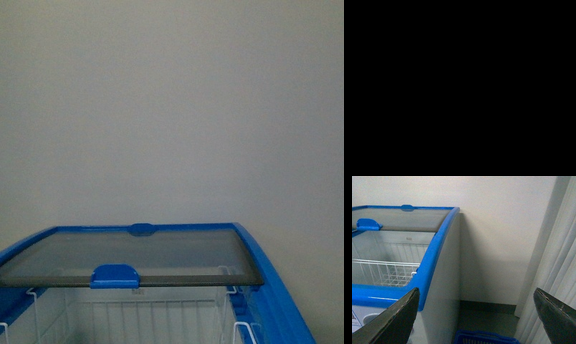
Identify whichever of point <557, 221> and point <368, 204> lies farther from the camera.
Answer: Probably point <368, 204>.
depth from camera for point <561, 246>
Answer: Approximately 0.473 metres.
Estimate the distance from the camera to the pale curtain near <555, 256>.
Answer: Maybe 0.503 metres.
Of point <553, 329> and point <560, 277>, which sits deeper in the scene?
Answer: That's point <560, 277>.
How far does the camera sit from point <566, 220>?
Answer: The camera is 0.446 metres from point <566, 220>.
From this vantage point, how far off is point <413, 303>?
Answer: Roughly 0.090 metres from the viewpoint.
